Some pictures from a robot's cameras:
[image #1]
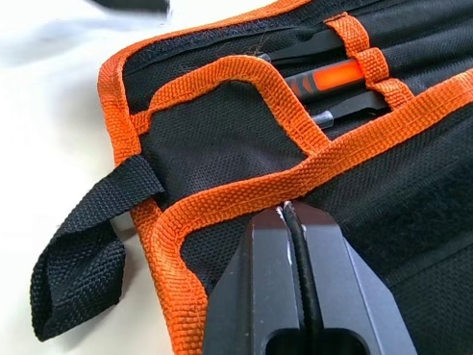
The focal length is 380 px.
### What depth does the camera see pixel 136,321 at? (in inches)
4.0 inches.

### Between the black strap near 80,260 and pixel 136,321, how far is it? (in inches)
My estimate is 0.9 inches.

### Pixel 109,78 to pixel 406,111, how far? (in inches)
Approximately 4.1 inches.

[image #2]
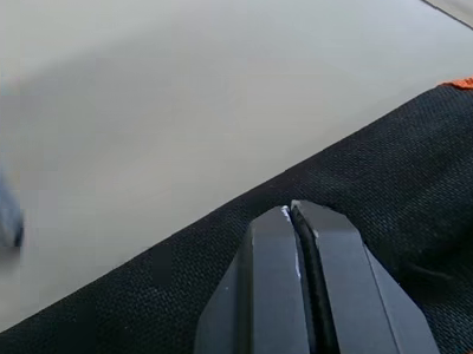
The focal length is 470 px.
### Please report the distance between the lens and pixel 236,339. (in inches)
The camera is 2.4 inches from pixel 236,339.

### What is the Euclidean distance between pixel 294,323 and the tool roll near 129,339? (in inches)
~1.7 inches

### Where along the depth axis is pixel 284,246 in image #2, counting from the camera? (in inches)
2.9 inches or so.

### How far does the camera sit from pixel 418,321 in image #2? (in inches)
The depth is 2.4 inches.

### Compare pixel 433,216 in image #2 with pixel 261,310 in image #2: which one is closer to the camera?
Pixel 261,310 in image #2 is closest.

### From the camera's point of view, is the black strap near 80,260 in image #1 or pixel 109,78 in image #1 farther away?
The more distant is pixel 109,78 in image #1.

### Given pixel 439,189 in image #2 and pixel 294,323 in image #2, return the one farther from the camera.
The farther one is pixel 439,189 in image #2.

